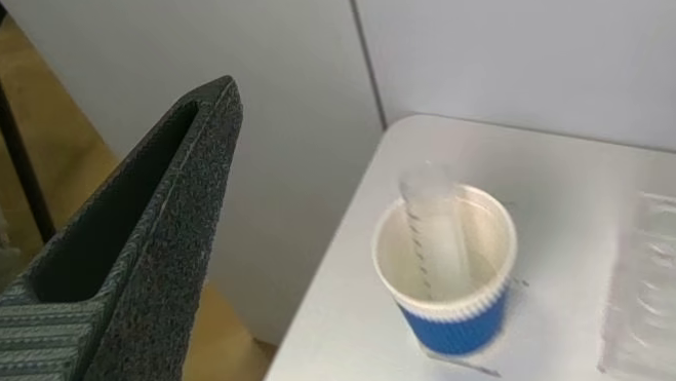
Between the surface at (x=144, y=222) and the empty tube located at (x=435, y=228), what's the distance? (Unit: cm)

Approximately 31.4 cm

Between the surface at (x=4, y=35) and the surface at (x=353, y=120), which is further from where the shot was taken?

The surface at (x=4, y=35)

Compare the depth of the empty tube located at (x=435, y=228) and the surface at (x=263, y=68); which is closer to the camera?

The empty tube located at (x=435, y=228)

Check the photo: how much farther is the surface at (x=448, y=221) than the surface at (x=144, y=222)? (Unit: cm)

Approximately 30.2 cm

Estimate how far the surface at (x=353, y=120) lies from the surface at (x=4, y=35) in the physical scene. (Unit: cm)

Approximately 213.3 cm

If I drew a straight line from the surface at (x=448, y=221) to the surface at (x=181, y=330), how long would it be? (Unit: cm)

Approximately 30.9 cm

